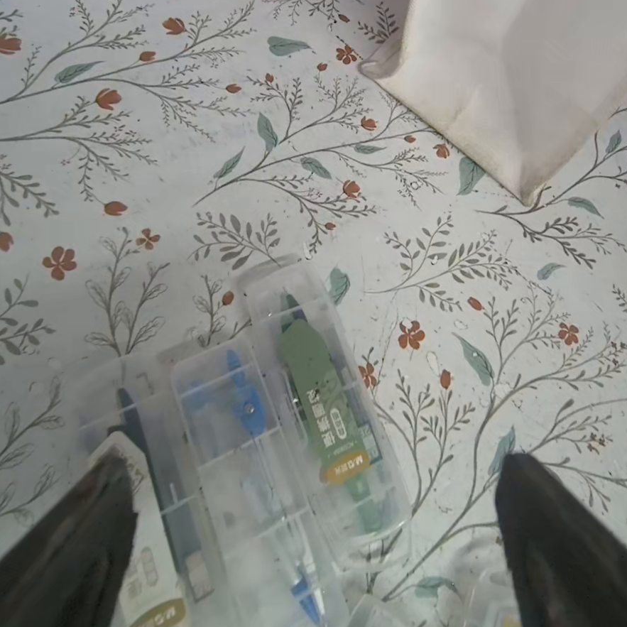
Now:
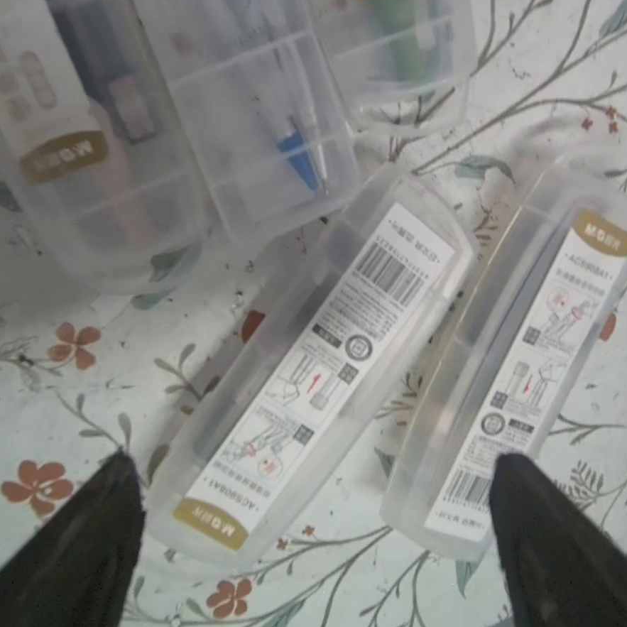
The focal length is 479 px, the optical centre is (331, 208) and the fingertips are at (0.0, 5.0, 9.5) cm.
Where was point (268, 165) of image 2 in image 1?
[284, 607]
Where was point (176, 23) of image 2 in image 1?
[229, 513]
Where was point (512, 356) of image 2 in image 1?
out of view
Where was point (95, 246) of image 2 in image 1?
out of view
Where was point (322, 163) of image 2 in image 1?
[321, 603]
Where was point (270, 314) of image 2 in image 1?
out of view
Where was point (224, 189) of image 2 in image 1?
out of view
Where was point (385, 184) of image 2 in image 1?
[365, 614]
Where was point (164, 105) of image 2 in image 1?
[218, 569]
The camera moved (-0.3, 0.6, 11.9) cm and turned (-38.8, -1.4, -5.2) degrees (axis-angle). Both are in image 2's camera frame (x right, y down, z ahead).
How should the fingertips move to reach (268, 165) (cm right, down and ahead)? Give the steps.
Match in image 1: (284, 607)
Lens distortion: small, but non-square pixels can throw off triangulation
Depth ~ 13.3 cm
Right of the camera = (x - centre x) * depth / focal length = (268 - 331) * 13.3 / 479 = -1.7 cm
Down from the camera = (y - centre y) * depth / focal length = (165 - 208) * 13.3 / 479 = -1.2 cm
From the fingertips = (right, down, depth) - fingertips = (-1.7, -1.2, 13.3) - (0.0, 5.0, 9.5) = (-1.7, -6.2, 3.8) cm
Between the fingers? no
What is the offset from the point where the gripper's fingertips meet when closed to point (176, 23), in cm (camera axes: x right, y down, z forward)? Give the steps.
Match in image 1: (229, 513)
Lens distortion: small, but non-square pixels can throw off triangulation
Depth ~ 12.0 cm
Right of the camera ~ -3.9 cm
Down from the camera ~ -4.4 cm
From the fingertips = (right, down, depth) - fingertips = (-3.9, -4.4, 12.0) - (0.0, 5.0, 9.5) = (-3.9, -9.4, 2.5) cm
Between the fingers? no
